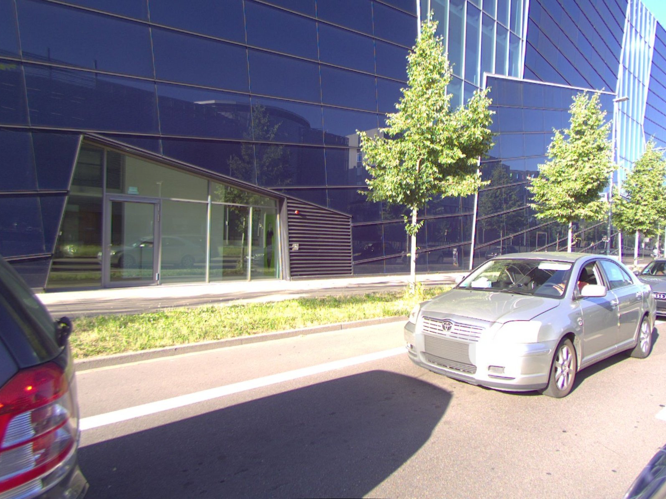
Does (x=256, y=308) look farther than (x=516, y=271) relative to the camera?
Yes

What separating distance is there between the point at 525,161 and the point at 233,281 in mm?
18589

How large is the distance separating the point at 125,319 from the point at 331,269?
27.3 feet

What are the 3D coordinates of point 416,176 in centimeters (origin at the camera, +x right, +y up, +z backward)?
(216, 181, -1058)

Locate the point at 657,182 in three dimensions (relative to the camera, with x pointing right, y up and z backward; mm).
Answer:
(17583, 3506, -22020)

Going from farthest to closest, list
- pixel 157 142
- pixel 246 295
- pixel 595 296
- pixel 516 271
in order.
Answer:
pixel 157 142 > pixel 246 295 > pixel 516 271 > pixel 595 296

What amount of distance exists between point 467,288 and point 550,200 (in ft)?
42.1

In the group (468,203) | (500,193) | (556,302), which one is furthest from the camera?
(500,193)

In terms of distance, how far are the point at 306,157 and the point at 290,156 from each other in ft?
2.27

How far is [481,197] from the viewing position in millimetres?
20402

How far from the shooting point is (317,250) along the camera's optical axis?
14363mm

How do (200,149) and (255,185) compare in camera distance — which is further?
(255,185)

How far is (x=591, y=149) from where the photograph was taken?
15945mm

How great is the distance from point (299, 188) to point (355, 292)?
4176mm

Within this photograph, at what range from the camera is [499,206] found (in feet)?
70.5

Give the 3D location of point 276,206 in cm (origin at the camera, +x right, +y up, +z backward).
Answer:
(-183, 135, -1347)

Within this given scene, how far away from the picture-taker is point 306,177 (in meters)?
13.7

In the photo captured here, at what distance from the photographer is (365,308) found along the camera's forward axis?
29.2 ft

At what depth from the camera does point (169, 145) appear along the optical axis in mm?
10926

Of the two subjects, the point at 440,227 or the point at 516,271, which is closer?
the point at 516,271

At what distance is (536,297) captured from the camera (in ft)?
14.5

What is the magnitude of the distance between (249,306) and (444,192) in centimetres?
560

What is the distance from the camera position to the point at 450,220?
1876 cm
